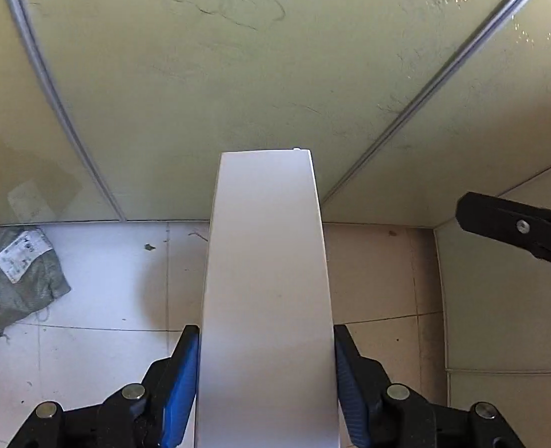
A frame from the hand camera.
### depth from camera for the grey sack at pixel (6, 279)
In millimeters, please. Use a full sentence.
The estimated depth of the grey sack at pixel (6, 279) from the camera is 401 mm.

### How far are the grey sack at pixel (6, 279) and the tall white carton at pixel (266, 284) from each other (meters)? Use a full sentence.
Measured point to point, the grey sack at pixel (6, 279) and the tall white carton at pixel (266, 284) are 0.574 m apart.

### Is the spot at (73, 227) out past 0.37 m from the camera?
Yes

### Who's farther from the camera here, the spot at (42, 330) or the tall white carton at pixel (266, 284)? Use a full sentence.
Of the pair the spot at (42, 330) and the tall white carton at pixel (266, 284), the one farther out is the spot at (42, 330).

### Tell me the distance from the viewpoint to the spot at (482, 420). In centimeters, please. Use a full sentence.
The camera is separated from the spot at (482, 420) by 5.3 cm.

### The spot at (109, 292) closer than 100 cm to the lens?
Yes

